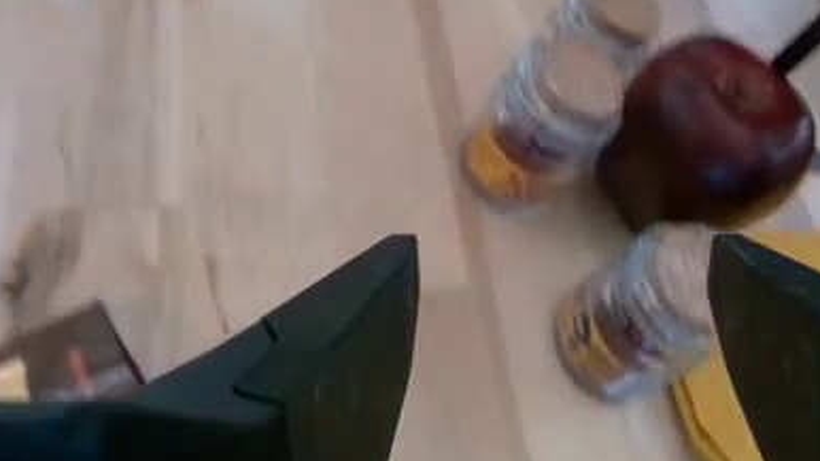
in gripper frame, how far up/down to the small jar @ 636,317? It's 0.057 m down.
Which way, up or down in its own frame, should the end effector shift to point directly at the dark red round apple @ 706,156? It's down in the gripper's frame.
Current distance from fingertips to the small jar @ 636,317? Something like 0.094 m.
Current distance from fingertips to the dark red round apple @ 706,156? Something like 0.123 m.
